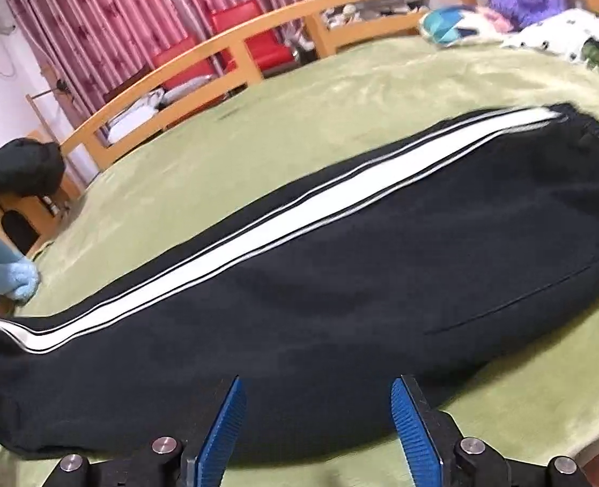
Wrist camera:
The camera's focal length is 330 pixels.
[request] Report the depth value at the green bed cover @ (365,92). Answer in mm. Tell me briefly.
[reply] Roughly 640 mm.
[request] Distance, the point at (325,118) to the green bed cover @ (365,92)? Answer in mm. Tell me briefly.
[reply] 131 mm or so.
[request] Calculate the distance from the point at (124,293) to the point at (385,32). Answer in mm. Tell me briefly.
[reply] Approximately 1199 mm.
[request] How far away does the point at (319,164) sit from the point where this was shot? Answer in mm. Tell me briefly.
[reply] The camera is 444 mm from the point at (319,164).
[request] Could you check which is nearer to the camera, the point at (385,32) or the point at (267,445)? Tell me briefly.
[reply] The point at (267,445) is closest.
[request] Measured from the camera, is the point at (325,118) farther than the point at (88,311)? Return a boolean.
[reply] True
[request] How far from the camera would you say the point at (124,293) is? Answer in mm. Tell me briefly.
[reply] 381 mm.
